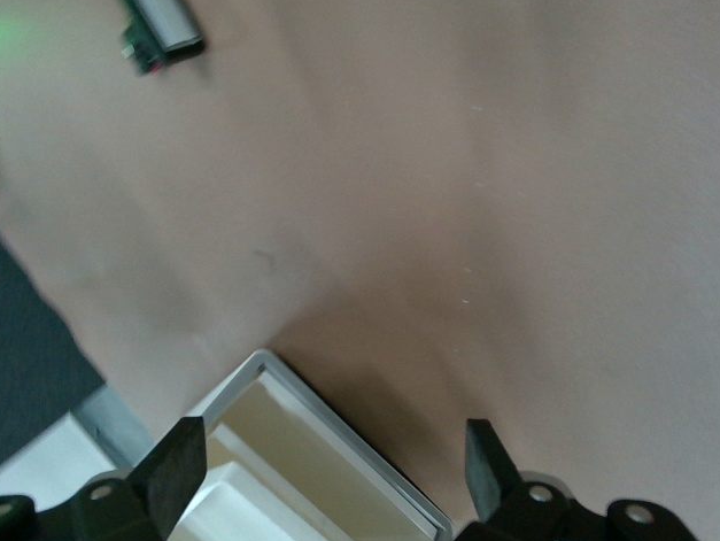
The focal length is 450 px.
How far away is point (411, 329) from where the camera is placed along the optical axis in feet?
1.12

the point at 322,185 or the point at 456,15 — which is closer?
the point at 456,15

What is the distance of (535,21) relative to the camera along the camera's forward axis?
0.658ft

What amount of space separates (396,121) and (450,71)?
41 mm

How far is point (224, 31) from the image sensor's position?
281 mm

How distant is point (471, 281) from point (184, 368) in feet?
1.40

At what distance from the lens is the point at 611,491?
1.086ft

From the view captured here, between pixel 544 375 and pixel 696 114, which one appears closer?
pixel 696 114

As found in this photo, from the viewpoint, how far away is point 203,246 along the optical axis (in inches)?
16.22

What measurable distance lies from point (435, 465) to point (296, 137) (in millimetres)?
324

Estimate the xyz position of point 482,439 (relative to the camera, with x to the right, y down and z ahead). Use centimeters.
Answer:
(3.7, 5.1, 13.3)

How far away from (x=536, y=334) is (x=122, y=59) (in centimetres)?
36.1

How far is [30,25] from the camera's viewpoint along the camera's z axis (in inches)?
14.38

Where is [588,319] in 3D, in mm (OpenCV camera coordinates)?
(138, 30, 266)

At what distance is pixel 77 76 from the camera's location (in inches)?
14.56

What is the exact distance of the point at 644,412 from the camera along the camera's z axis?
0.923 feet

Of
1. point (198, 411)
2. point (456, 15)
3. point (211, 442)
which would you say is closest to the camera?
point (456, 15)
